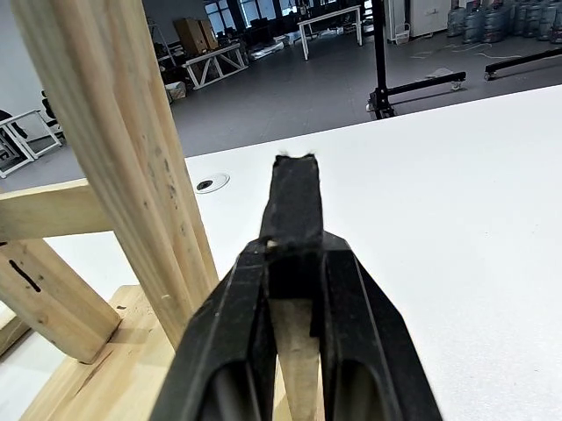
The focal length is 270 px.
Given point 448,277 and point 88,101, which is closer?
point 88,101

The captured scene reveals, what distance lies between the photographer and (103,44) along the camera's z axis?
76 mm

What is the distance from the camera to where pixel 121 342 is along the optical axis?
21.3 centimetres

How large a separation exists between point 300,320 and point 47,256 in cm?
20.2

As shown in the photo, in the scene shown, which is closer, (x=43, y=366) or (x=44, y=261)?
(x=44, y=261)

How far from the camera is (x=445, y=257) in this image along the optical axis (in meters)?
0.214

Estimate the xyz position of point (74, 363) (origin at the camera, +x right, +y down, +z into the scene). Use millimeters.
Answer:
(-172, 111, 210)

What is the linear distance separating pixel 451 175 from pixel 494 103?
0.627ft

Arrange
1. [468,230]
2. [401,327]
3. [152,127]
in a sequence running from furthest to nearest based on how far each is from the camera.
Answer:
[468,230], [152,127], [401,327]

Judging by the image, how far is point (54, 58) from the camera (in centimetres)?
7.2

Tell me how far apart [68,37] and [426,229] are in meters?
0.255

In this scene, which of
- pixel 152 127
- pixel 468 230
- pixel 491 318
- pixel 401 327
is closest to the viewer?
pixel 401 327

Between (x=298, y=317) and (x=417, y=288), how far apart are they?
0.160m

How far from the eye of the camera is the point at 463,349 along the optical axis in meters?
0.162

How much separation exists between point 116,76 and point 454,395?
210 mm

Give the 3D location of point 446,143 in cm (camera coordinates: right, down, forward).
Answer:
(19.4, -10.1, 33.6)

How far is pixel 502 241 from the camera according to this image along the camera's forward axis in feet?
0.693

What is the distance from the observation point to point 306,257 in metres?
0.063

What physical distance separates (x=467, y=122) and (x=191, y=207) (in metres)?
0.389

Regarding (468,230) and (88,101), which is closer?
(88,101)

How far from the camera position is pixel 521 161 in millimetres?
274

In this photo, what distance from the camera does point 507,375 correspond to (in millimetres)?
146

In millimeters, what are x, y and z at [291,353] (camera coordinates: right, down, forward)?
(0, 39, 80)
